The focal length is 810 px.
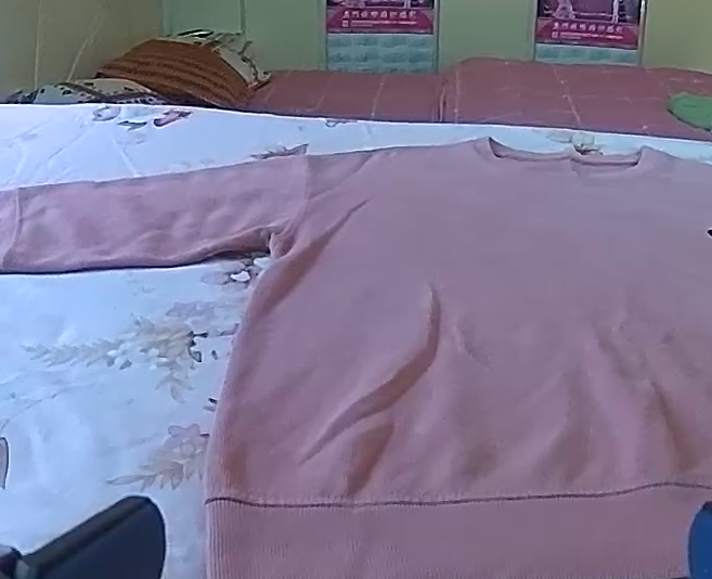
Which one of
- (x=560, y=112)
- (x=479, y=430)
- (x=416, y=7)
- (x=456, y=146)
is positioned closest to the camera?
(x=479, y=430)

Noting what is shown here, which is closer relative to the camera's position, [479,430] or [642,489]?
[642,489]

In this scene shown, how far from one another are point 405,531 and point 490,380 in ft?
0.416

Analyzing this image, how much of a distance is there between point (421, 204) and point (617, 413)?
0.986 feet

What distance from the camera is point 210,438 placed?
411mm

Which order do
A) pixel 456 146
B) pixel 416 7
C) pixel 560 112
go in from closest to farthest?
pixel 456 146
pixel 560 112
pixel 416 7

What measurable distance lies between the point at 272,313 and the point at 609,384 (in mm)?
217

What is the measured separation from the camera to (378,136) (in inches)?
33.18

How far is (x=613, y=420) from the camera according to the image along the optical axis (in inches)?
16.19

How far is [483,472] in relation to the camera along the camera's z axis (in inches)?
15.05

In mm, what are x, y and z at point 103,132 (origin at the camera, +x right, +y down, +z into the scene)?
(-274, -168, 834)

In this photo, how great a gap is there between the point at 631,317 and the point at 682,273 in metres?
0.088

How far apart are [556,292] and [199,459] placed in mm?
272

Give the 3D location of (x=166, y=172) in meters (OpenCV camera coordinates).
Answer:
(-0.178, -0.109, 0.741)

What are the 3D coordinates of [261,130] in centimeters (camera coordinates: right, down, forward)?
(-10.2, -16.9, 85.3)

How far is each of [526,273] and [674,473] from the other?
0.723ft

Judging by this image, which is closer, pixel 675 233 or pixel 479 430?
pixel 479 430

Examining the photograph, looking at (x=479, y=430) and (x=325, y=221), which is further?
(x=325, y=221)

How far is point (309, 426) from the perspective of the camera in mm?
421

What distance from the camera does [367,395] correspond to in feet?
1.442

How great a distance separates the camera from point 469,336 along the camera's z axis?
0.491 metres

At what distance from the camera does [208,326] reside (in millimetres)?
515

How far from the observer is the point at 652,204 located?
2.214 ft
